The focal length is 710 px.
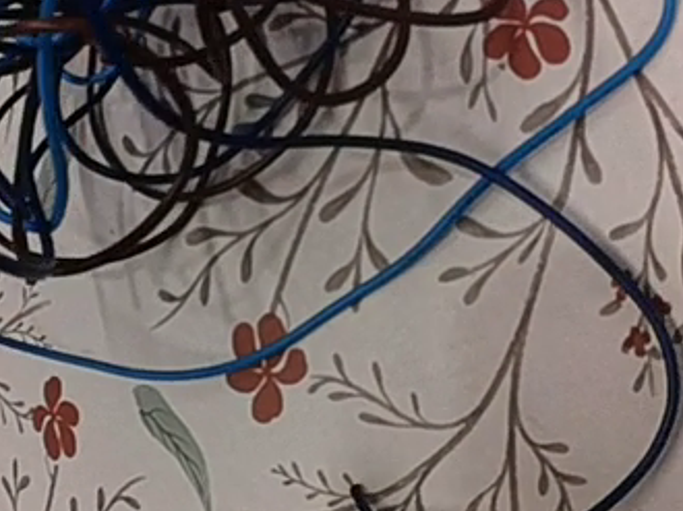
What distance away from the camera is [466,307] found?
109mm

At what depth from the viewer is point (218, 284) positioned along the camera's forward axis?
0.434 ft

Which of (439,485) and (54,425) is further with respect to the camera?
(54,425)

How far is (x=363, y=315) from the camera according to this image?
4.63 inches

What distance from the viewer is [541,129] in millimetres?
104

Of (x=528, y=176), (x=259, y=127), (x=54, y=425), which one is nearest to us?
(x=528, y=176)

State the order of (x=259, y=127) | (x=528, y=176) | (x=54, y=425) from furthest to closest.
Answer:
(x=54, y=425)
(x=259, y=127)
(x=528, y=176)

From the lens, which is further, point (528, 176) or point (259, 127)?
point (259, 127)

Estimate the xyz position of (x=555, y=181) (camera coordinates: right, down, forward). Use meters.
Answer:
(0.032, -0.011, 0.103)

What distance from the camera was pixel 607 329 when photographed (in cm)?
9.8

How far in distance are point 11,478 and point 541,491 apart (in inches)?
5.24

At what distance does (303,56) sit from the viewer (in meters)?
0.125

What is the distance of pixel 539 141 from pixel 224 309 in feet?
0.213

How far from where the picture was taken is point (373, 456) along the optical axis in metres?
0.116

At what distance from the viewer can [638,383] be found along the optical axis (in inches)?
3.78

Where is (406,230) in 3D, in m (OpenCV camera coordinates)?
(0.011, -0.004, 0.115)

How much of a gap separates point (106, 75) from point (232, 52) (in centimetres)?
3.3

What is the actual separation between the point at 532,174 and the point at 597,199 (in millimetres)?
11

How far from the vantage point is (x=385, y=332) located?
4.55 inches

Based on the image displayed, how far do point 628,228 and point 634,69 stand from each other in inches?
0.93

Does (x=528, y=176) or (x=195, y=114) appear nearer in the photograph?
(x=528, y=176)

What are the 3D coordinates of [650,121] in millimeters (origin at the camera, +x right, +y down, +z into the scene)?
(46, -20, 96)

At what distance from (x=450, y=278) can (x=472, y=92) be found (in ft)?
0.098
